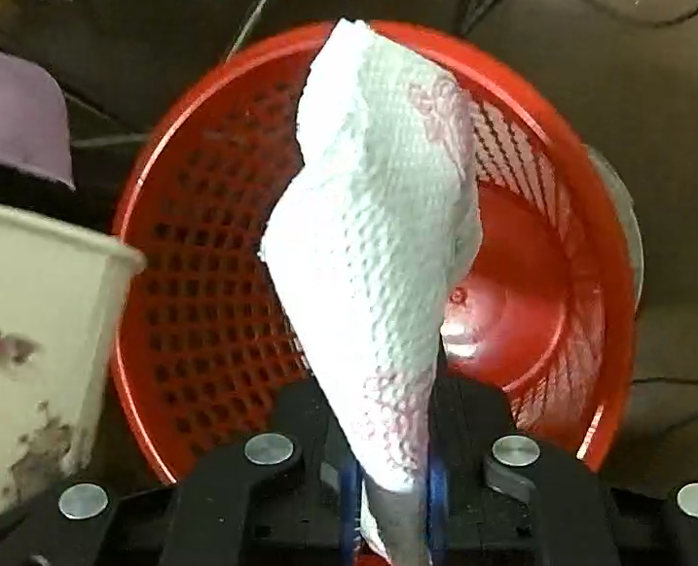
Prompt: How far is point 295,257 from me, looking through this camera?
Response: 7.9 centimetres.

Prompt: depth of point 519,63
Response: Depth: 56.4 centimetres.

Prompt: How much farther from the viewer is point 254,421 than point 31,298?
Response: Around 16.5 centimetres deeper.

Prompt: Camera distance of point 508,268?
Response: It's 31.2 centimetres away.

Prompt: Along the viewing direction, how far away is point 525,344?
Response: The depth is 31.5 centimetres.

Prompt: Point 519,63 to point 171,183, how far?
Response: About 44.6 centimetres, straight-line.

